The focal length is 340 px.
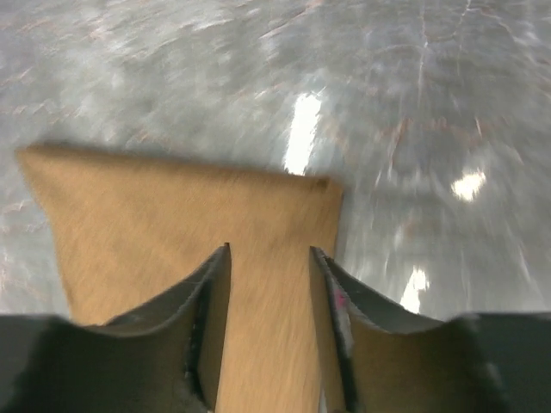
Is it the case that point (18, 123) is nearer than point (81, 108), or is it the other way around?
point (81, 108)

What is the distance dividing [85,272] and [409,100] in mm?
284

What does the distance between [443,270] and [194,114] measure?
0.157 meters

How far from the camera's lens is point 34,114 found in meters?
0.252

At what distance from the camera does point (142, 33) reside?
0.191 meters

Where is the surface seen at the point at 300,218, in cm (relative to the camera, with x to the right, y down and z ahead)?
(1.4, 0.6, 18.6)

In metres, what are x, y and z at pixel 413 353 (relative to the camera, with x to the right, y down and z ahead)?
(0.019, 0.019, 0.045)

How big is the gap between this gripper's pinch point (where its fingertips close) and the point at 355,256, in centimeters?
5.5

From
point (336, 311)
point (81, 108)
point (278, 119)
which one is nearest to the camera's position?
point (336, 311)

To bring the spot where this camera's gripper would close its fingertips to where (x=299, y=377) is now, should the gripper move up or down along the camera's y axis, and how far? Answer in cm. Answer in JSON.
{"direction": "down", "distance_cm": 9.3}

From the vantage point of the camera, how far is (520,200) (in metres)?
0.140

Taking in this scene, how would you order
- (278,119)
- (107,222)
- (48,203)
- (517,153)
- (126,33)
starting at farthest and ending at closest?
(48,203) > (107,222) > (126,33) > (278,119) > (517,153)

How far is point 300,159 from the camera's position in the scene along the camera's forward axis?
0.176m

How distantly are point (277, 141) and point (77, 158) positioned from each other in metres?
0.162

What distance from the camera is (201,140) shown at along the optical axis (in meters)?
0.197

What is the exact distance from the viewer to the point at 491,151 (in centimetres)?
13.9

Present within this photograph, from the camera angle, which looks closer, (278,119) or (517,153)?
(517,153)

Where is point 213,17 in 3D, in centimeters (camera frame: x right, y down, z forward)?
(-3.1, -9.7, 17.1)

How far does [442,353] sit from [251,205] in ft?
0.534

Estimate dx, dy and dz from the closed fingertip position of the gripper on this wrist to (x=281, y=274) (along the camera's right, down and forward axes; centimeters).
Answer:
(0.7, 2.0, 5.4)

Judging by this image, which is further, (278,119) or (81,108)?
(81,108)

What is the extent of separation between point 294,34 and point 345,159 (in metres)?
0.063

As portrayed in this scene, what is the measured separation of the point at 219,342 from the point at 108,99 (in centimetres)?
18.2

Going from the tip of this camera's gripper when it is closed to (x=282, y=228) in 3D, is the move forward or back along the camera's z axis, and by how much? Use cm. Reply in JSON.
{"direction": "forward", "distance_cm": 4.4}

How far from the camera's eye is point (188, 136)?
0.655 ft

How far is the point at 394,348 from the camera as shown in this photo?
0.046 meters

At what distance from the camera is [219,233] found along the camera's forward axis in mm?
213
